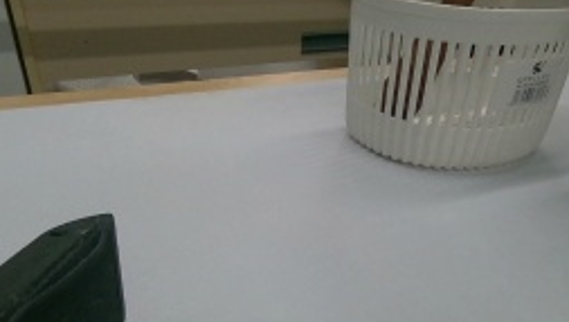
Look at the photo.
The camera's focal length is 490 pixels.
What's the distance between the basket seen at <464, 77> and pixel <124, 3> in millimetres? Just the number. 1241
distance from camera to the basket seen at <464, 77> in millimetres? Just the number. 284
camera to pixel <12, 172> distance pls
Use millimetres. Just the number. 297
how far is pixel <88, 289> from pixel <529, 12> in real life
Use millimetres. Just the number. 273
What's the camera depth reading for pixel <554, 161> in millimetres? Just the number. 338
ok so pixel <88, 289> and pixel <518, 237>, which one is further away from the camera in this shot pixel <518, 237>
